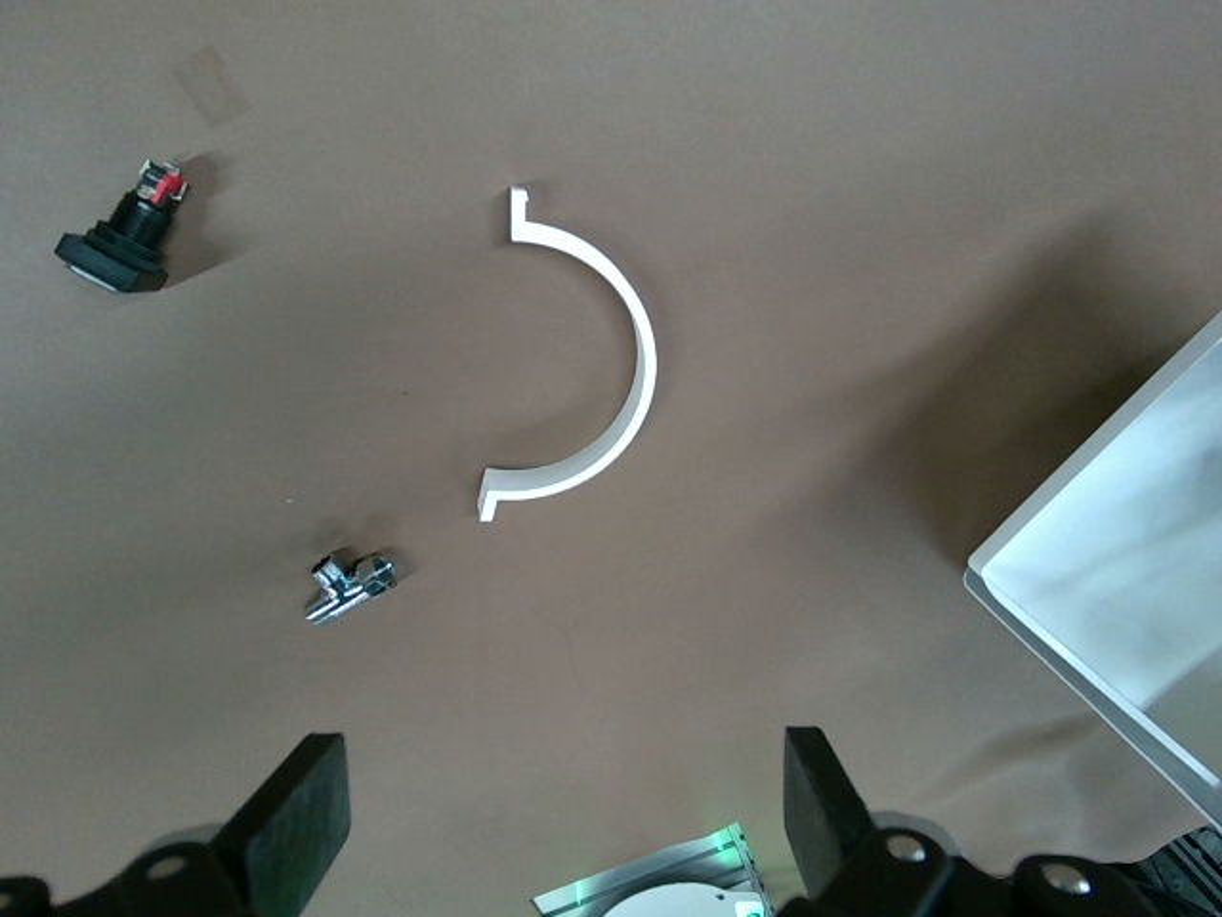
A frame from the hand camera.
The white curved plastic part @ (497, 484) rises 17 millimetres from the table.
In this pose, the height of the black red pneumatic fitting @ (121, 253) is 44 millimetres.
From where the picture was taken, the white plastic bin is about 520 millimetres away.
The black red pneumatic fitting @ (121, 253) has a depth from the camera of 343 millimetres.
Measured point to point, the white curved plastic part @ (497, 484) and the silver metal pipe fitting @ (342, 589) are 120 millimetres apart.
